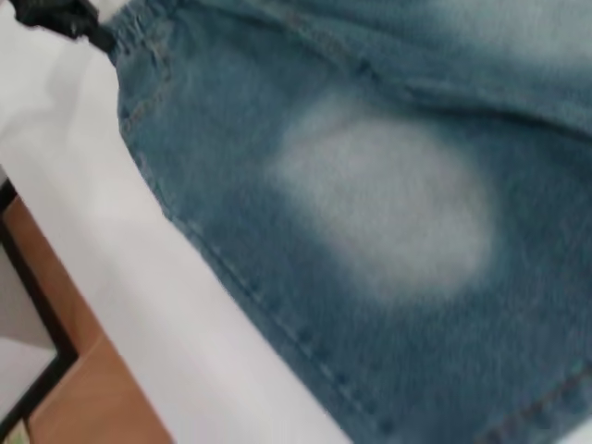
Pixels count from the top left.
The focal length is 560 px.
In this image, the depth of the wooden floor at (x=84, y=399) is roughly 143.1 centimetres.
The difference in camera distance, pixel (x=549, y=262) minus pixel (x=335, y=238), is -6.6 centimetres.
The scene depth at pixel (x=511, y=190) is 29.4 centimetres.
